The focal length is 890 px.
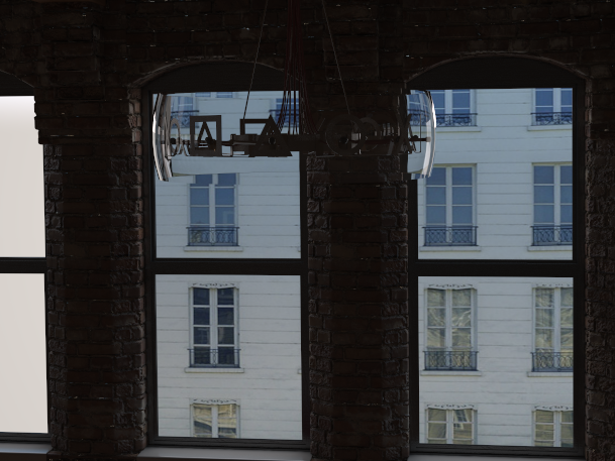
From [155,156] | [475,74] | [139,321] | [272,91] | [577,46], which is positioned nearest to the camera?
[272,91]

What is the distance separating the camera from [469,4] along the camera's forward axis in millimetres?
4446

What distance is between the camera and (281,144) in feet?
7.12

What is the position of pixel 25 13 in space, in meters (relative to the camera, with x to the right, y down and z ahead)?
(-1.51, -1.17, 4.80)

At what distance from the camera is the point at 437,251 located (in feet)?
15.9

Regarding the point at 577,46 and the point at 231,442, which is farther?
the point at 231,442

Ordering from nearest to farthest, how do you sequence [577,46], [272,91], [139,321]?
[272,91] → [577,46] → [139,321]

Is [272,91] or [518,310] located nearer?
[272,91]

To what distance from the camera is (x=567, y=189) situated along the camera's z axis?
4.71m

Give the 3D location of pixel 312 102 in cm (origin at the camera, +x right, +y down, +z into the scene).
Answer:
(1, -31, 217)

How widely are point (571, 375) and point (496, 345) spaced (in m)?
0.42

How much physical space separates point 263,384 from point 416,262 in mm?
1093

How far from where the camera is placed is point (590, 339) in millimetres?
4654

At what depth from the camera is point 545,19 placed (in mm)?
4405

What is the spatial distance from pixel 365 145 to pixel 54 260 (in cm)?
322

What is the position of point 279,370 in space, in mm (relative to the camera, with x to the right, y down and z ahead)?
(-154, 771, 5025)

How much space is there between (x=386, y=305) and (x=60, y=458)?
6.57ft

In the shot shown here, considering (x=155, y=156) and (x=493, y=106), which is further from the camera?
(x=493, y=106)

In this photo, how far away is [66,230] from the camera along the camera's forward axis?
495 cm

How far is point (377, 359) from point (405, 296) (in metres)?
0.36

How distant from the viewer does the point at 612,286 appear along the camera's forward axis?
4.55 meters

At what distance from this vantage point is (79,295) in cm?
497

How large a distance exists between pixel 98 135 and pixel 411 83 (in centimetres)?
171
